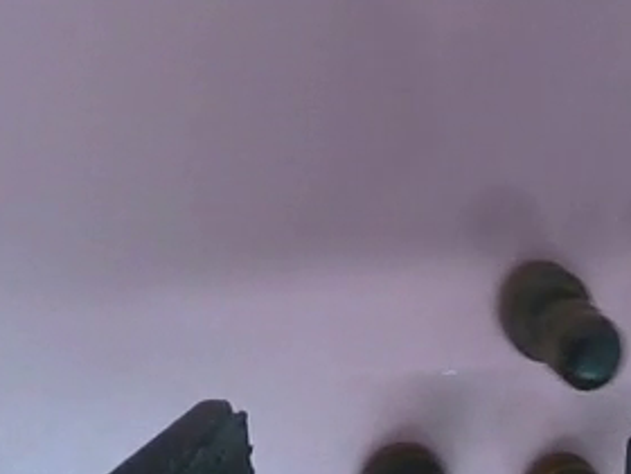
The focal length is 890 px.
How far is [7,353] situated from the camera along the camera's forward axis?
5.77 inches

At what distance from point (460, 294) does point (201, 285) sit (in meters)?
0.043

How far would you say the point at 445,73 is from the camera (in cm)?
14.2

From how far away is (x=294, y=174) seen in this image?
144mm

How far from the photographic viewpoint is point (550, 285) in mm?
143

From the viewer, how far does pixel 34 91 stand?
13.9cm

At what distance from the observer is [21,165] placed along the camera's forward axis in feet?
0.463

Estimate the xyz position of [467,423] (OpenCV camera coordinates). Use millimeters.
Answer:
(27, 32, 154)

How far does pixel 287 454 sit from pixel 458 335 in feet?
0.113

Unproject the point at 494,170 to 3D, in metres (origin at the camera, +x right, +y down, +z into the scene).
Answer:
(0.030, -0.011, 0.145)

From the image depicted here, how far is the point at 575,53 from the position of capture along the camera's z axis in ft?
0.466

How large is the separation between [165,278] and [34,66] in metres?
0.038

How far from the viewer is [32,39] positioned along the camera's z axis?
137 mm

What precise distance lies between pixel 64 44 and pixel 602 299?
0.098 m

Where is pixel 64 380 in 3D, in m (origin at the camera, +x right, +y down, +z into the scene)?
(-0.039, 0.022, 0.148)

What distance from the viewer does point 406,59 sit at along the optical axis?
0.141m

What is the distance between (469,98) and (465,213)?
0.019 meters

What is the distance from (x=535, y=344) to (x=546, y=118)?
0.037 metres
